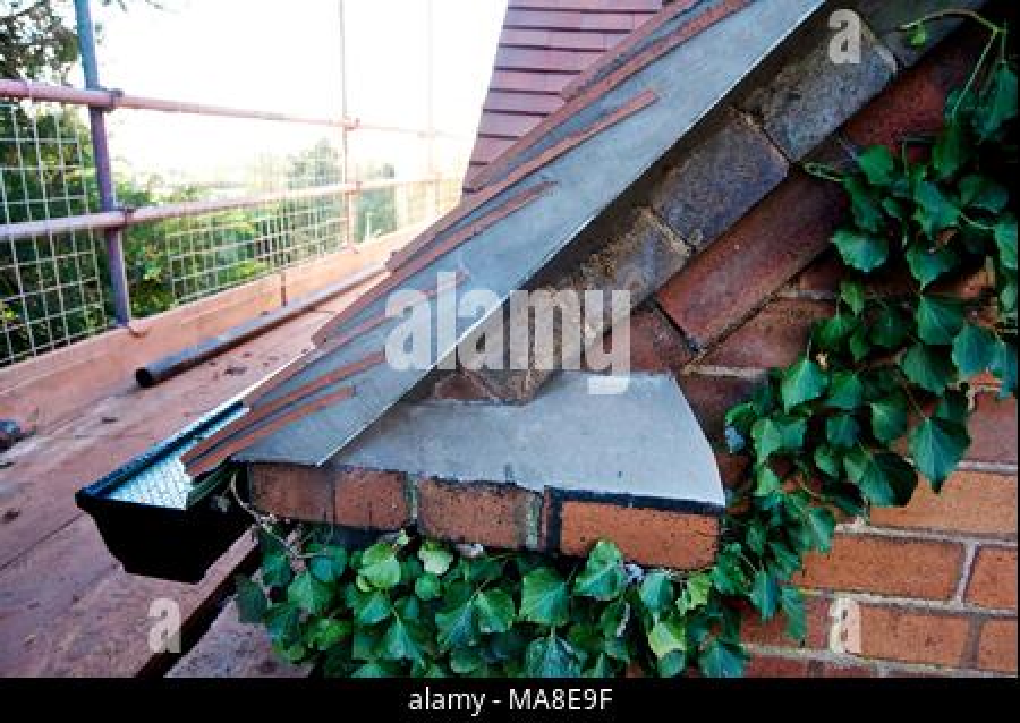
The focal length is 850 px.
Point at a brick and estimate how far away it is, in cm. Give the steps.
Pixel: (753, 259)
Opposite edges: (678, 325), (837, 186)
Size in pixels = √((837 - 678)² + (325 - 186)²) = 211 px
Physical size ≈ 22.1 cm
Depth = focal length × physical size / size in pixels = 850 × 22.1 / 211 = 89.0 cm
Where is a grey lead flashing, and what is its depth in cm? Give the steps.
Pixel: (556, 445)
Opposite edges: (338, 454), (710, 449)
Size in pixels = √((710 - 338)² + (454 - 449)²) = 372 px
Physical size ≈ 36.6 cm
Depth = focal length × physical size / size in pixels = 850 × 36.6 / 372 = 83.6 cm
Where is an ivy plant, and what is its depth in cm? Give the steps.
Pixel: (789, 447)
Opposite edges: (327, 672), (1014, 243)
Size in pixels = √((1014 - 327)² + (672 - 243)²) = 810 px
Physical size ≈ 84.2 cm
Depth = focal length × physical size / size in pixels = 850 × 84.2 / 810 = 88.4 cm
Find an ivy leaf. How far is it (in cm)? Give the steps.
Pixel: (937, 447)
Opposite edges: (932, 486), (944, 420)
Size in pixels = √((944 - 932)² + (486 - 420)²) = 67 px
Physical size ≈ 6.7 cm
Depth = focal length × physical size / size in pixels = 850 × 6.7 / 67 = 85.0 cm
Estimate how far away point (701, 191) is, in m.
0.834
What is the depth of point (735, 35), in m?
0.747
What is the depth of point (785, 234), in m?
0.878
